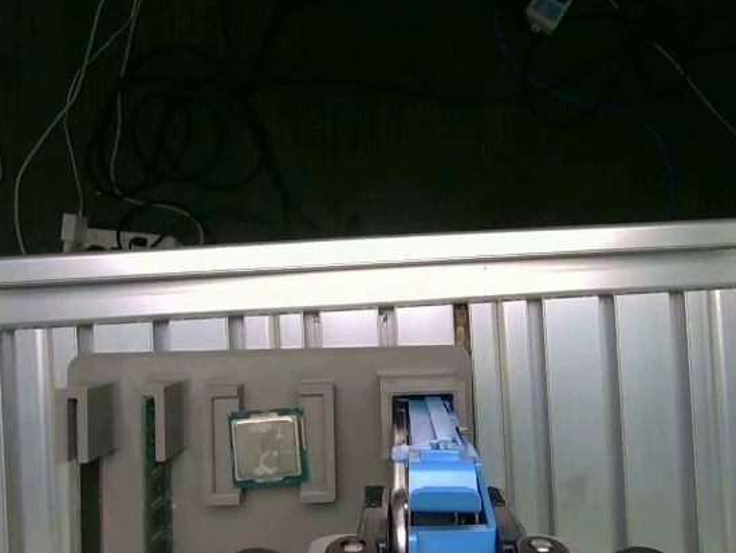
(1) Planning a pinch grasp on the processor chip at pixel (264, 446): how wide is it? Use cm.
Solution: about 3.6 centimeters
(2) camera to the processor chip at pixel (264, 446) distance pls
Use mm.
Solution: about 259 millimeters
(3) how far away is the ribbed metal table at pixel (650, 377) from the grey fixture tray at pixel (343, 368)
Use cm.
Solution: about 16.7 centimeters
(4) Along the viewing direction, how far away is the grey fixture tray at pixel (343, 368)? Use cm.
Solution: about 27.3 centimeters
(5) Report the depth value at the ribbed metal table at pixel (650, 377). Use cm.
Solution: about 28.9 centimeters
